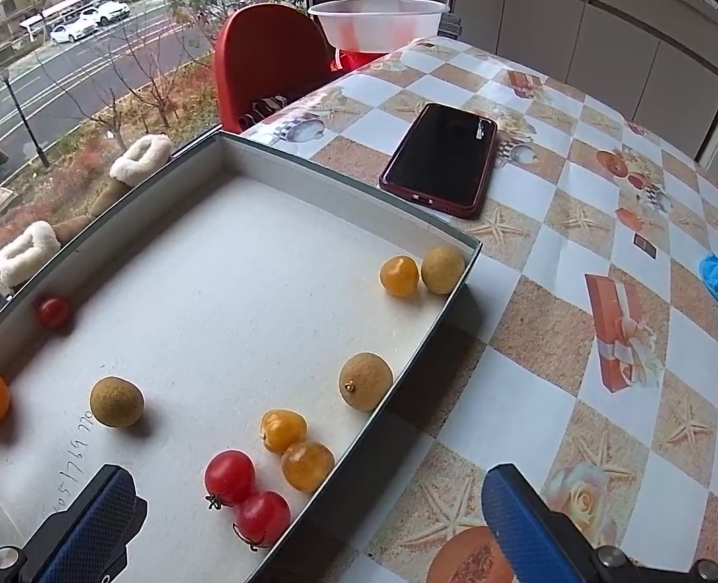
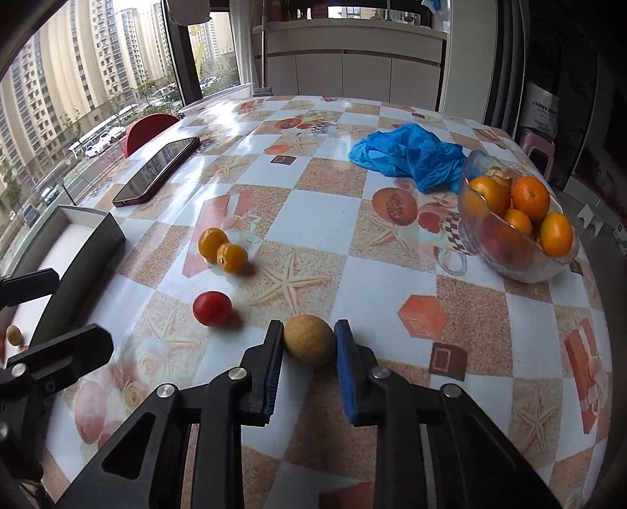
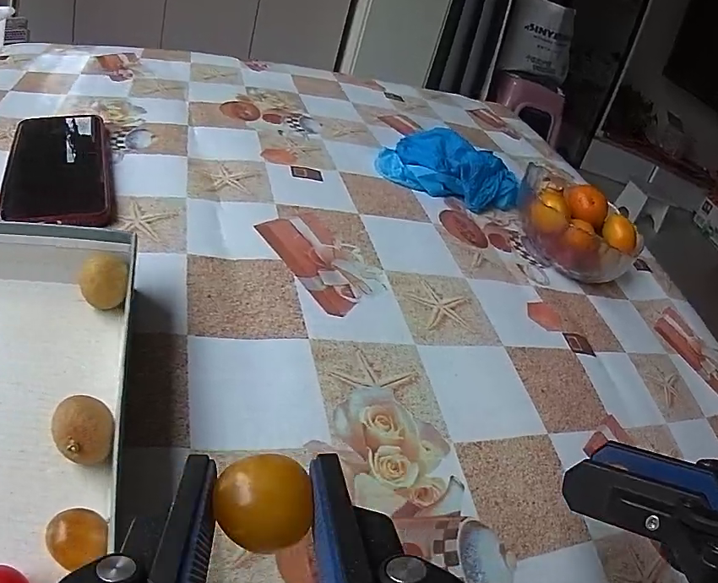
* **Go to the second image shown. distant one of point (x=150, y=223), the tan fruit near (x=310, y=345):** point (x=150, y=223)
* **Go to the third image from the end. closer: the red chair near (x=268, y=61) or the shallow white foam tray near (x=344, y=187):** shallow white foam tray
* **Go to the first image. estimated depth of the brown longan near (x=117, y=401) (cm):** 16.5
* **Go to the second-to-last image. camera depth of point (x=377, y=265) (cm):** 15.7
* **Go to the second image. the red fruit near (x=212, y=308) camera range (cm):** 12.7
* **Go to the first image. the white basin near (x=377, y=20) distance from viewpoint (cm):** 88.3
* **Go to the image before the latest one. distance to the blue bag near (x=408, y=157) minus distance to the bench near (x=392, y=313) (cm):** 6.0
